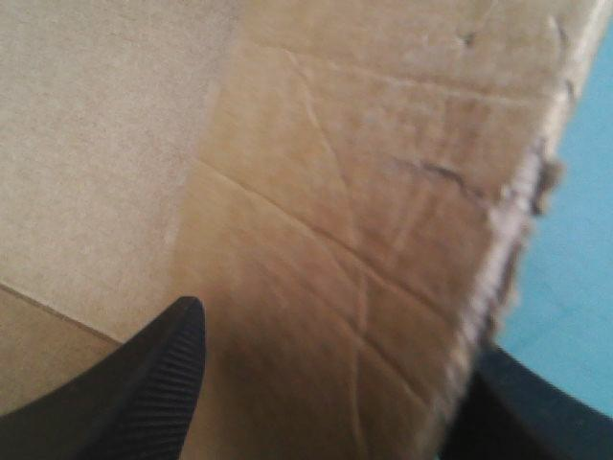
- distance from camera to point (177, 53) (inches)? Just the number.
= 7.9
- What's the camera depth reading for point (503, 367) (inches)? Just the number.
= 3.4
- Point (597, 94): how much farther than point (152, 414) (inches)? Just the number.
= 3.6
